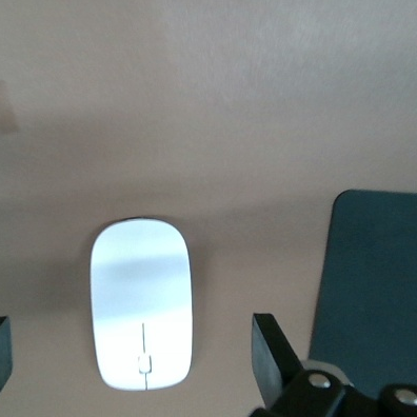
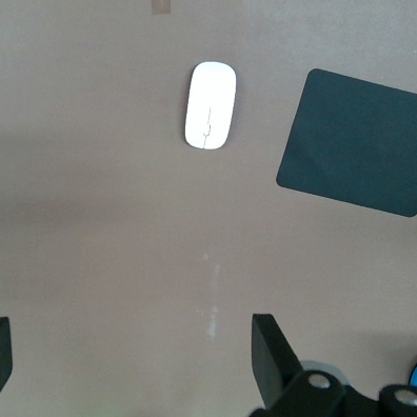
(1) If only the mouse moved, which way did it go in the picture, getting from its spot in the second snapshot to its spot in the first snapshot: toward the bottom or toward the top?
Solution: toward the bottom
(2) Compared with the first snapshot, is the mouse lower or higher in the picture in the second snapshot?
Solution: higher
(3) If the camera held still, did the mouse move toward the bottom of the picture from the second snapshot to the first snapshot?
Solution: yes
